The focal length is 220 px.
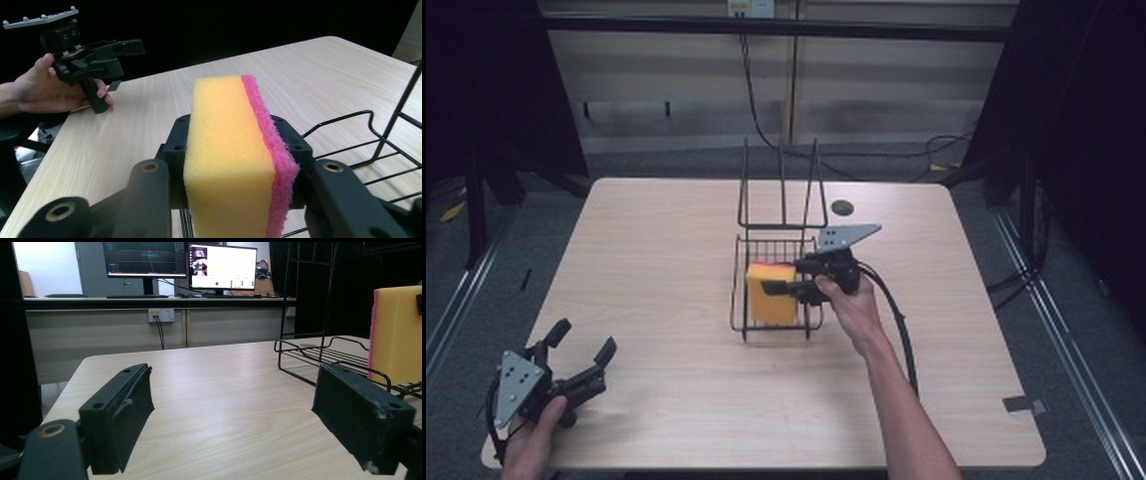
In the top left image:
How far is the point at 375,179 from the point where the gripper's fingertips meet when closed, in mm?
182

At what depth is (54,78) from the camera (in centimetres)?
34.3

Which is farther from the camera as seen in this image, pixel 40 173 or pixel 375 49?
pixel 375 49

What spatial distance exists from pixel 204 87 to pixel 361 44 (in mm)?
1125

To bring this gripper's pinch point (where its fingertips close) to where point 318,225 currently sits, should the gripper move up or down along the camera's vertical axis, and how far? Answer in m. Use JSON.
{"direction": "down", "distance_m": 0.025}

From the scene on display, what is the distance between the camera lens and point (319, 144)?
24.8 centimetres

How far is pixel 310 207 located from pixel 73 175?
290 millimetres

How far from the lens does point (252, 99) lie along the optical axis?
0.240 ft

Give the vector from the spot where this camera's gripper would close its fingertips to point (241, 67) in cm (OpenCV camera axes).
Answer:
(5.5, -11.4, 33.5)

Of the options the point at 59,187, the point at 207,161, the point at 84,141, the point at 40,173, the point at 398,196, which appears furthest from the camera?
the point at 84,141

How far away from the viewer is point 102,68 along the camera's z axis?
280mm

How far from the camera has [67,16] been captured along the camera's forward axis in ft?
1.013

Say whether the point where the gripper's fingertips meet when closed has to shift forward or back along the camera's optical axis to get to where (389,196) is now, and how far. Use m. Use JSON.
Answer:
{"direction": "forward", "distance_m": 0.077}

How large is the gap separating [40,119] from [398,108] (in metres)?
0.540

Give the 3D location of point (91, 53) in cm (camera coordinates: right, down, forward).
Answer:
(-18.9, -10.3, 34.0)

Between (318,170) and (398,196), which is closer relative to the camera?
(318,170)

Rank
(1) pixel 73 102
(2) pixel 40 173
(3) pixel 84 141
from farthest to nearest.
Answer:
(1) pixel 73 102, (3) pixel 84 141, (2) pixel 40 173

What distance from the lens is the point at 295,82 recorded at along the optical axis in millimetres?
366

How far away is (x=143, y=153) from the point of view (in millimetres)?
284

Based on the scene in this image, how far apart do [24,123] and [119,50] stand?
0.220 m

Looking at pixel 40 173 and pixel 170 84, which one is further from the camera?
pixel 170 84

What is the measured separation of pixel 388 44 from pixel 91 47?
3.873 feet

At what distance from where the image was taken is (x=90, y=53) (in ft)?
1.115

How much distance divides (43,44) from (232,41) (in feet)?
1.978

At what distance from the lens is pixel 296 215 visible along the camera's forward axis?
189mm

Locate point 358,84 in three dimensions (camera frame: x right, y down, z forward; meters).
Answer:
(0.231, -0.055, 0.335)

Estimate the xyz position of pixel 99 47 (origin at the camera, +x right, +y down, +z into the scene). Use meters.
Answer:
(-0.180, -0.117, 0.349)
